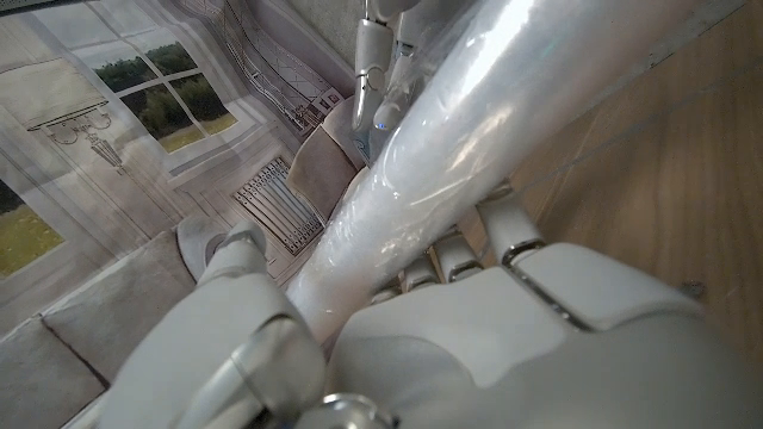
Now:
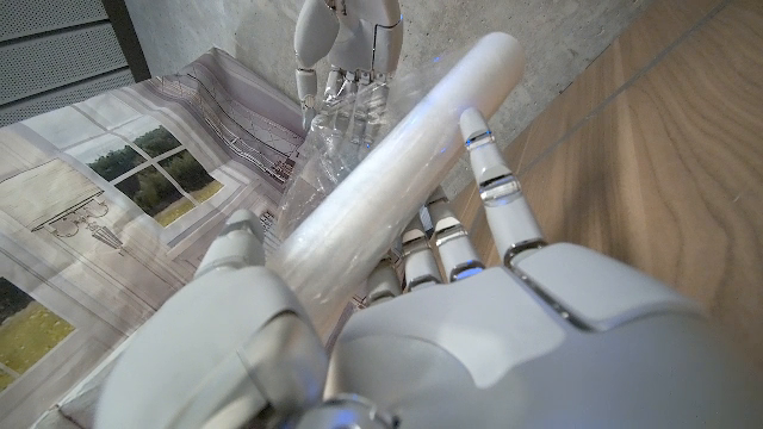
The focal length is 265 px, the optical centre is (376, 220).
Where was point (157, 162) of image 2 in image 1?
[169, 81]
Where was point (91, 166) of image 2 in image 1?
[97, 72]
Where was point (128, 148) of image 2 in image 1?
[139, 60]
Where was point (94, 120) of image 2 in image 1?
[108, 24]
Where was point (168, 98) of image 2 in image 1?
[190, 13]
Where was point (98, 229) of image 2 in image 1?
[98, 142]
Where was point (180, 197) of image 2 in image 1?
[189, 124]
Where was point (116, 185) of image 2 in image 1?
[122, 98]
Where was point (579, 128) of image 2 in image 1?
[685, 105]
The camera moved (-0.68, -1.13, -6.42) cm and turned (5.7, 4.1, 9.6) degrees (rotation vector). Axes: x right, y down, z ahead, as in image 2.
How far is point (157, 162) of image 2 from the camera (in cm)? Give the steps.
Same point in image 1: (169, 81)
Lens distortion: small, but non-square pixels can throw off triangulation
Depth ≈ 60.1 cm
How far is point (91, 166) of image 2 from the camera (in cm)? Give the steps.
Same point in image 1: (97, 72)
Lens distortion: small, but non-square pixels can throw off triangulation
Depth ≈ 53.4 cm
